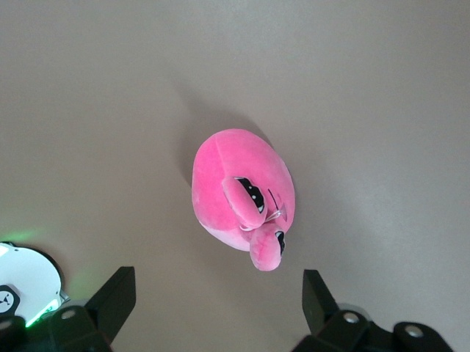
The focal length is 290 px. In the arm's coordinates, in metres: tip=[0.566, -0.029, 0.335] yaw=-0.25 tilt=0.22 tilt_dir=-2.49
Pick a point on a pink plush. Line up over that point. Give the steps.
Pink plush: pixel (244, 196)
Where the gripper would land: (245, 203)
Error right in the image ~ -0.002 m
Error up in the image ~ 0.005 m
Image right, in the arm's axes = (cos(yaw), sin(yaw)) = (cos(-0.25), sin(-0.25)) = (0.969, -0.247)
Image up, in the arm's axes = (-sin(yaw), cos(yaw)) = (0.247, 0.969)
Move = error right * image right + error up * image up = -0.002 * (0.969, -0.247) + 0.005 * (0.247, 0.969) = (-0.001, 0.005) m
New position = tip + move = (0.566, -0.029) + (-0.001, 0.005) = (0.565, -0.024) m
Distance to move = sqrt((-0.001)**2 + 0.005**2) = 0.005 m
Lined up before moving (within 0.02 m)? 0.005 < 0.02, so yes
